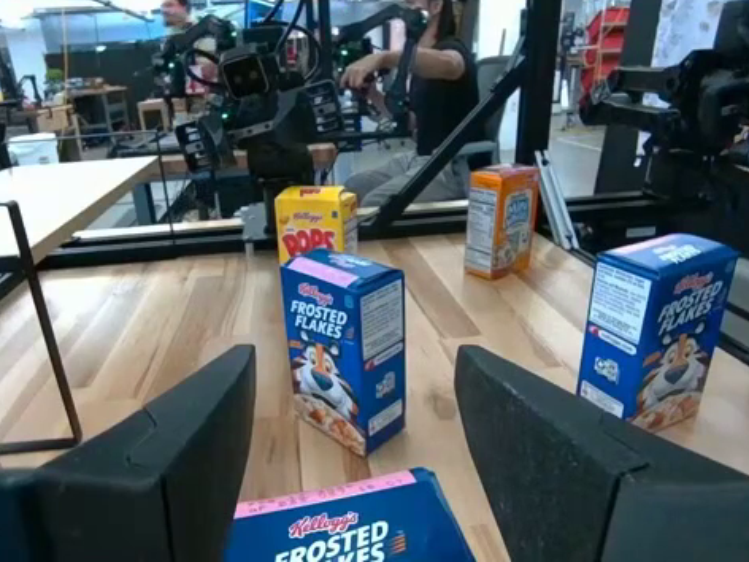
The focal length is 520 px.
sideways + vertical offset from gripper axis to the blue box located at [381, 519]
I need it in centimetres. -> 0.7 centimetres right; 5.2 centimetres down
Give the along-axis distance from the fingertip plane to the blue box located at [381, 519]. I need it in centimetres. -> 1.0 centimetres
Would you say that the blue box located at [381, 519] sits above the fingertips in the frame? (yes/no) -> no
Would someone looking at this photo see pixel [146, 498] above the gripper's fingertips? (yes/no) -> no
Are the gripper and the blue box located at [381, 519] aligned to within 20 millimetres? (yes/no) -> no
